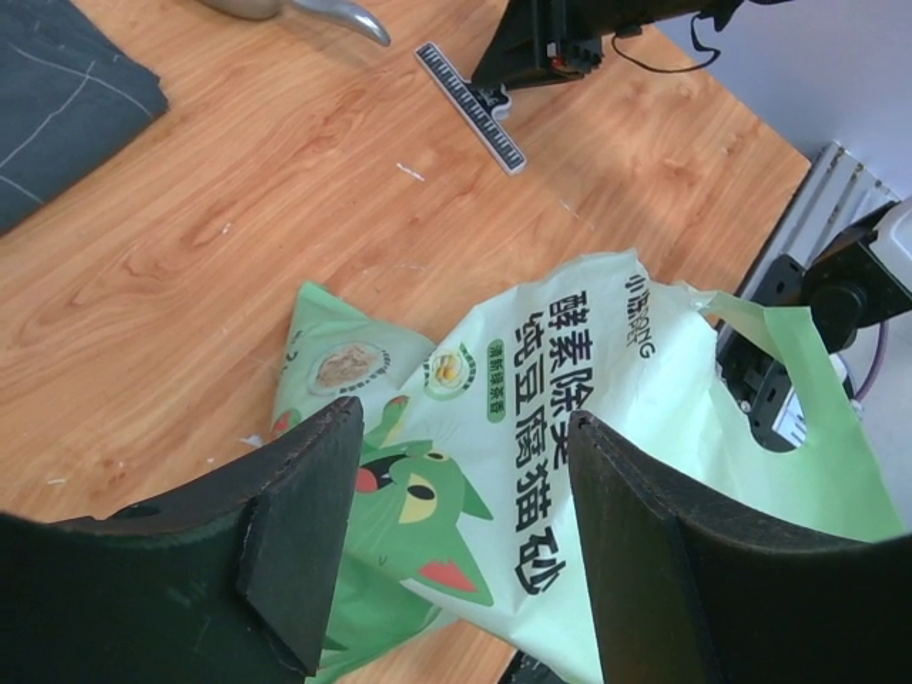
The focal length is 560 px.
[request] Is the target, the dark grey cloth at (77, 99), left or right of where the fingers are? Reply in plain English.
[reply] To line up with the dark grey cloth at (77, 99), the gripper must shift left.
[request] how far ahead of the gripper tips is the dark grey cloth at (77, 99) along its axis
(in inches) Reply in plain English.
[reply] Along the gripper's pointing direction, the dark grey cloth at (77, 99) lies ahead of the fingertips by 11.3 inches.
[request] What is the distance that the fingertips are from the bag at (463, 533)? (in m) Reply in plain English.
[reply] Right now, the bag at (463, 533) is 0.121 meters from the gripper tips.
